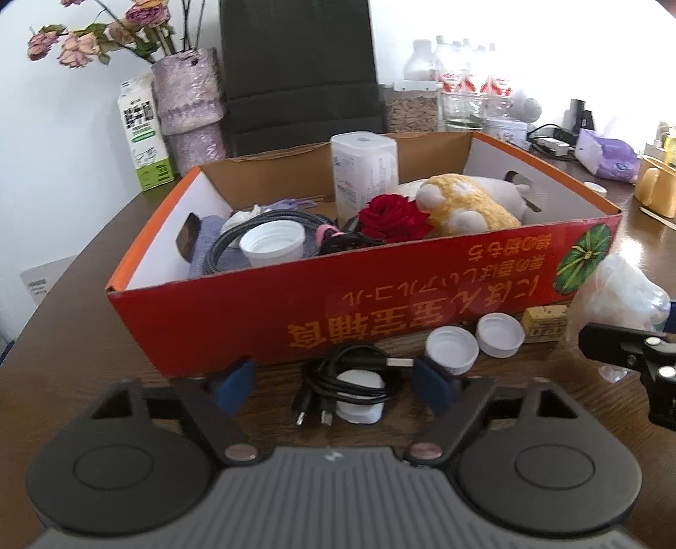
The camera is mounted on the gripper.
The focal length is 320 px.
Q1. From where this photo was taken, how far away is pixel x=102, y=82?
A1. Approx. 45.7cm.

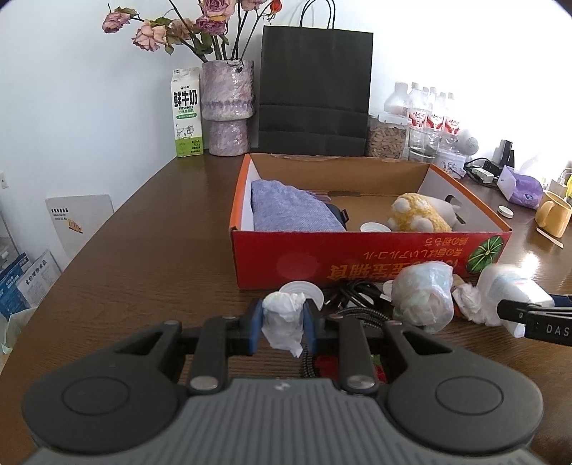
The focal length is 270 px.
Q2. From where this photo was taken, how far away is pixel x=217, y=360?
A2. Approx. 6.8cm.

